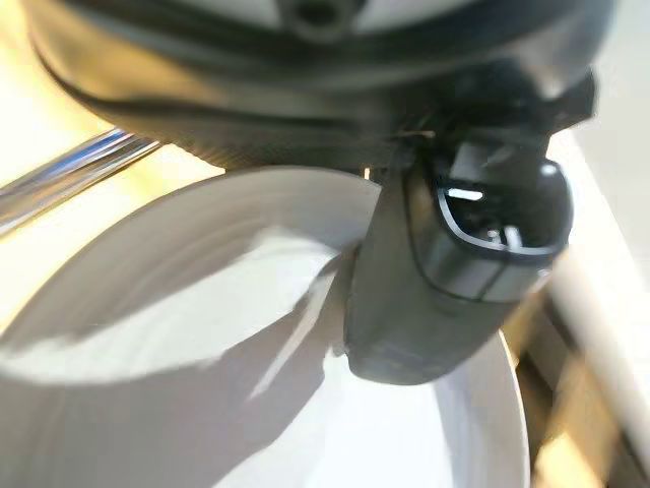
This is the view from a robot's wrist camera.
In this image, the depth of the surface at column 372, row 422 is roughly 11.3 centimeters.
Seen from the camera, the surface at column 374, row 406 lies further off than the surface at column 395, row 351 by about 5.1 centimeters.
Measured in 3D, the distance from the surface at column 179, row 337 to the surface at column 43, row 432 is 3.4 centimeters.
Relative to the camera, the surface at column 204, row 280 sits at a depth of 9.6 centimeters.
Measured in 3D, the distance from the surface at column 395, row 351 to the surface at column 214, row 200 is 5.5 centimeters.
Measured from the camera, the surface at column 179, row 337 is 9.2 centimeters away.
